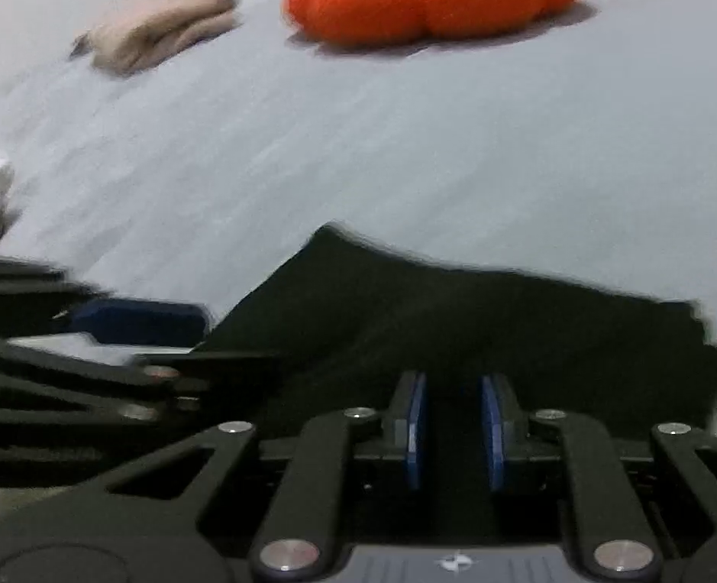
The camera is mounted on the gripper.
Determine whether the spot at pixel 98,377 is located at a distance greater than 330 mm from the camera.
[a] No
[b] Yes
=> [a]
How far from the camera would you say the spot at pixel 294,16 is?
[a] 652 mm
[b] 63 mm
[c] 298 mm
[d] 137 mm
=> [a]
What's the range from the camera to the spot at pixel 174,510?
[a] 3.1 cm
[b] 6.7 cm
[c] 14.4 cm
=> [b]
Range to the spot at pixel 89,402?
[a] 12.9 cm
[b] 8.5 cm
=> [a]
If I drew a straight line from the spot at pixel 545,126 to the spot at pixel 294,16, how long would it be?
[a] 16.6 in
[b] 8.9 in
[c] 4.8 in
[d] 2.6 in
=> [a]
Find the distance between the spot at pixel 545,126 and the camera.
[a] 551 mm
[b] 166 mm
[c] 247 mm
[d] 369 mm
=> [d]
